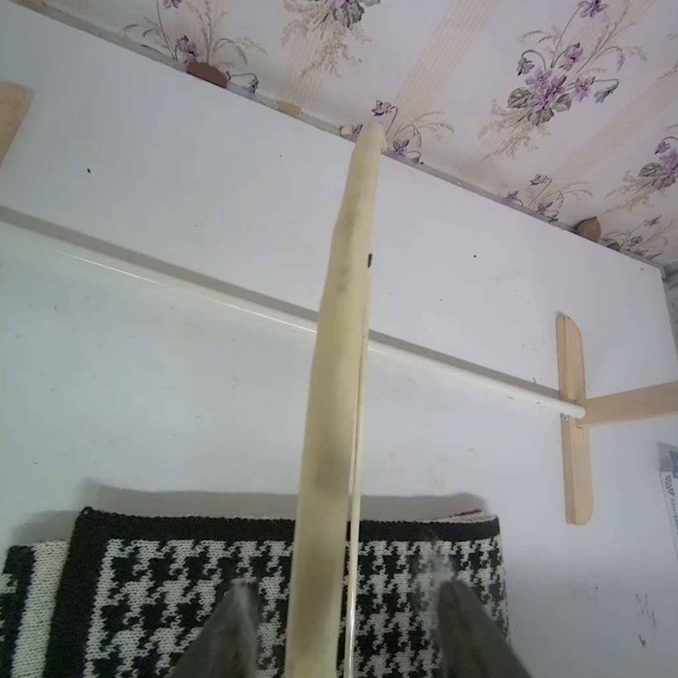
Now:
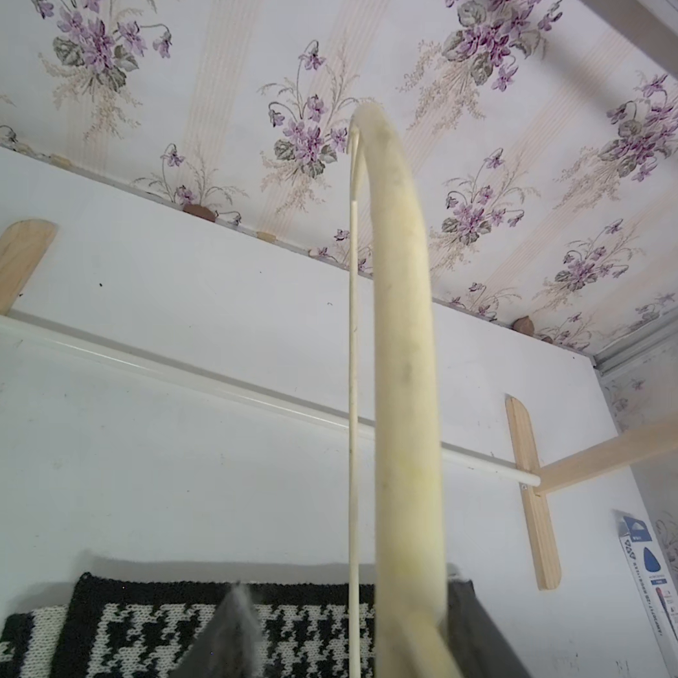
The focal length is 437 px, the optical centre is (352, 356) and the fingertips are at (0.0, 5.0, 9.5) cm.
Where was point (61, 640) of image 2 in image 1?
[64, 575]
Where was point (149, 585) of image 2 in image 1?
[155, 519]
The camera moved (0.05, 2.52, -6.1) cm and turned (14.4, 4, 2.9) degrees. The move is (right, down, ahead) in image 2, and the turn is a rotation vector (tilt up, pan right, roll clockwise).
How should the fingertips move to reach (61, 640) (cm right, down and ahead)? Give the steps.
In image 1: (64, 575)
Lens distortion: small
Without the rotation = (64, 575) rotated by (-14.4, -4, -2.9) degrees = (-28, 776)
Shift in y = 776 - 640 = 136 px
Pixels from centre = 776 - 356 = 420 px
Depth = (focal length * move down - pixels from centre * move ahead) / shift = (437 * 2.52 - 420 * (-6.1)) / 136 = (1101.24 - (-2562)) / 136 = 3663.24 / 136 = 26.9 cm
Right of the camera ≈ -18.0 cm
Down from the camera ≈ 16.4 cm
Offset = (right, down, depth) - fingertips = (-18.0, 16.4, 26.9) - (0.0, 5.0, 9.5) = (-18.0, 11.4, 17.4) cm
Between the fingers? no
